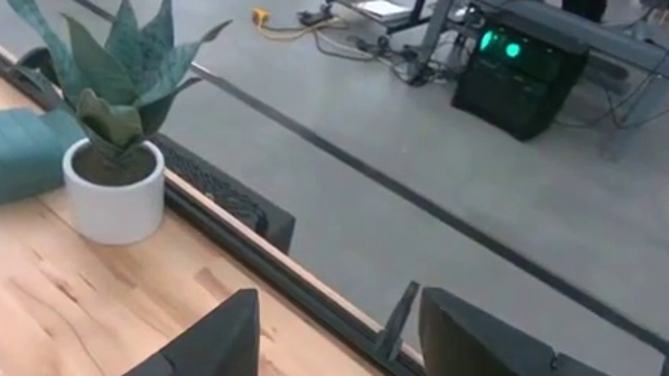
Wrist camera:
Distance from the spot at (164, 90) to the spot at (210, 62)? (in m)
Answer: 2.33 metres.
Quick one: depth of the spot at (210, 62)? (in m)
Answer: 2.62 metres.
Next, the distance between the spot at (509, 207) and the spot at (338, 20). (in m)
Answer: 1.79 metres.
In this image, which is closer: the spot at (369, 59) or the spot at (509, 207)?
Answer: The spot at (509, 207).
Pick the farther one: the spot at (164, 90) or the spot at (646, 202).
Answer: The spot at (646, 202).
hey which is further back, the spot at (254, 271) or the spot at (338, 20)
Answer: The spot at (338, 20).
